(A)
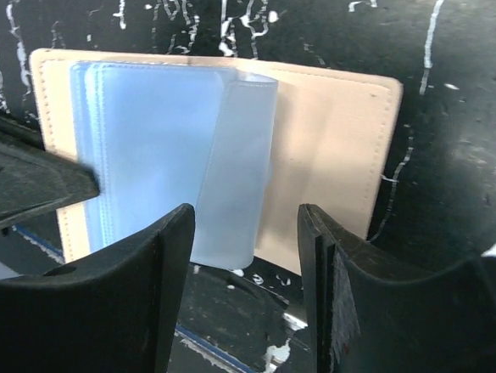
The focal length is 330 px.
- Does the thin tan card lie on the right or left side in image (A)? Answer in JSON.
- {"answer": "right"}
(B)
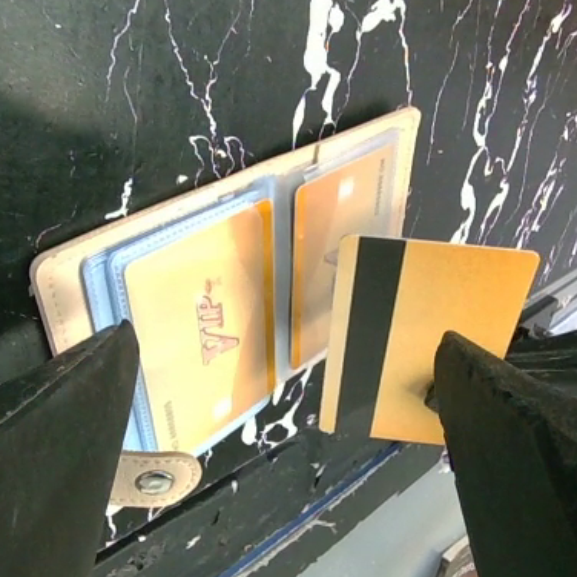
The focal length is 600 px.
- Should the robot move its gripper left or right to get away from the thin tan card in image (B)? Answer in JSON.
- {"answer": "right"}
